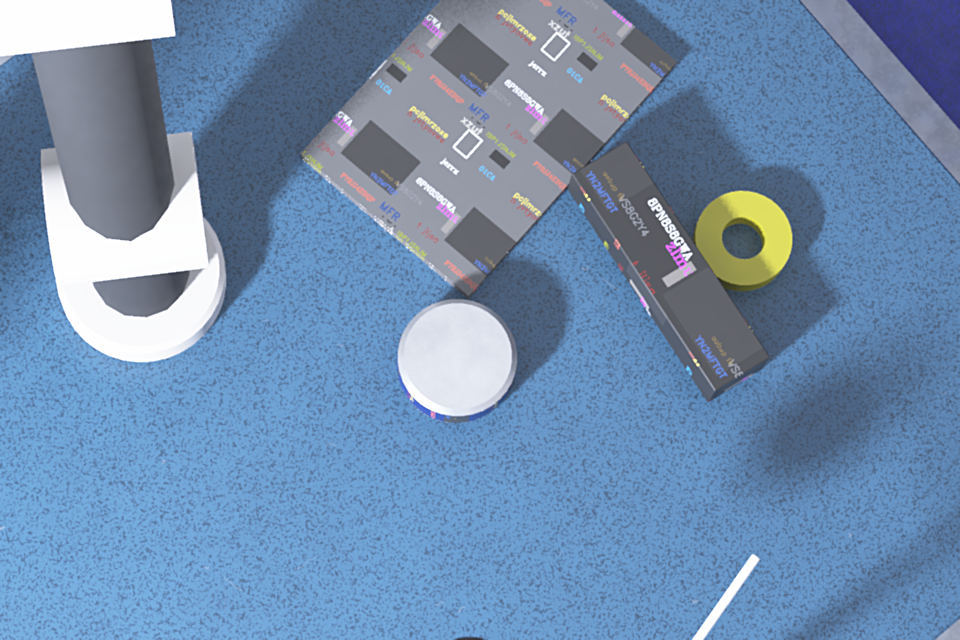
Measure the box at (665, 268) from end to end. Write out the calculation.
Actual span ≈ 19.2 cm
Endpoints: (594, 160), (740, 382)
Span in pixels = √((740 − 594)² + (382 − 160)²) = 266 px
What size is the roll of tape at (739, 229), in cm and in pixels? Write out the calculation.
Actual span ≈ 7.2 cm
Endpoints: (718, 197), (772, 278)
Span in pixels = √((772 − 718)² + (278 − 197)²) = 97 px
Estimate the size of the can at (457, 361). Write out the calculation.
Actual span ≈ 8.8 cm
Endpoints: (457, 299), (457, 422)
Span in pixels = 422 − 299 = 123 px
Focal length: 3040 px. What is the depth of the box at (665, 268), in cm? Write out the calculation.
Depth = focal length × actual span / span in pixels = 3040 × 19.2 / 266 = 219.4 cm
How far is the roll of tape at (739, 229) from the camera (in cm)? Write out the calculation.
Depth = focal length × actual span / span in pixels = 3040 × 7.2 / 97 = 225.6 cm
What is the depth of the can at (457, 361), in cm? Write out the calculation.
Depth = focal length × actual span / span in pixels = 3040 × 8.8 / 123 = 217.5 cm
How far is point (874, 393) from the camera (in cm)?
220.3
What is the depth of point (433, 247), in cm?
220.2
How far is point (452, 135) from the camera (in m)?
2.222
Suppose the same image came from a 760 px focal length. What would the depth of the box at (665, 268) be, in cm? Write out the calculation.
Depth = focal length × actual span / span in pixels = 760 × 19.2 / 266 = 54.9 cm
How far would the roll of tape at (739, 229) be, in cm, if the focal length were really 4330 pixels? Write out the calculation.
Depth = focal length × actual span / span in pixels = 4330 × 7.2 / 97 = 321.4 cm
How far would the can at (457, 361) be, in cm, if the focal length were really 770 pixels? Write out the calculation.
Depth = focal length × actual span / span in pixels = 770 × 8.8 / 123 = 55.1 cm
